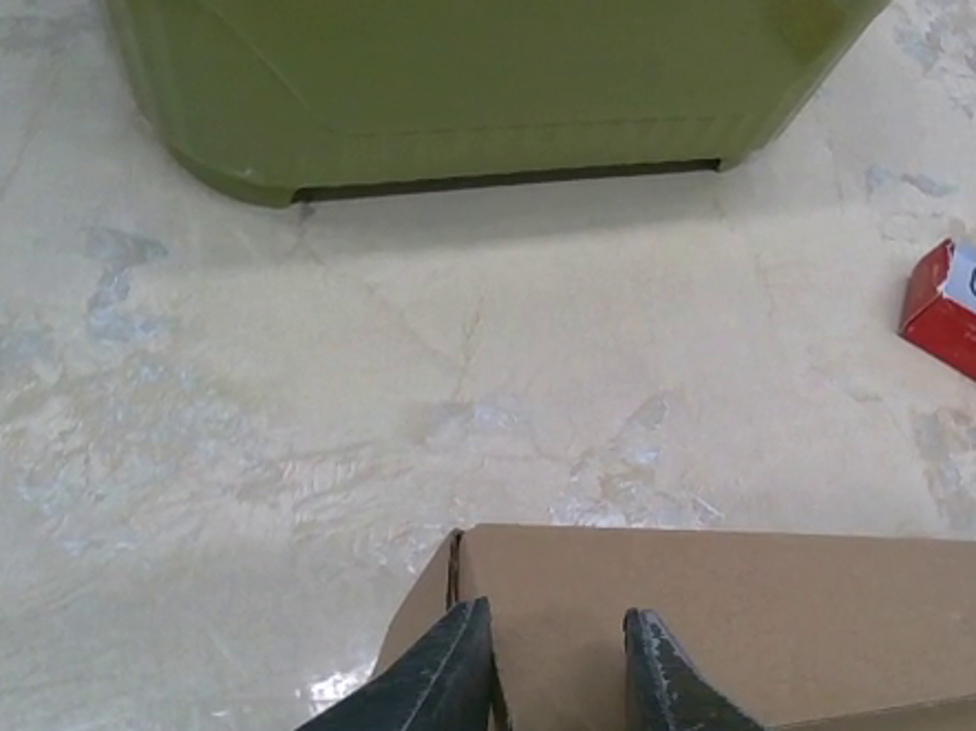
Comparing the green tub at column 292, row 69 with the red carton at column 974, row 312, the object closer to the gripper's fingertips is the green tub.
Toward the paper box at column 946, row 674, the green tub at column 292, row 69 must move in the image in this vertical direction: down.
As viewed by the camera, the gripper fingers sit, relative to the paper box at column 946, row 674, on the left.
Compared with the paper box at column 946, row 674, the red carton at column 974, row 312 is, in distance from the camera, farther.
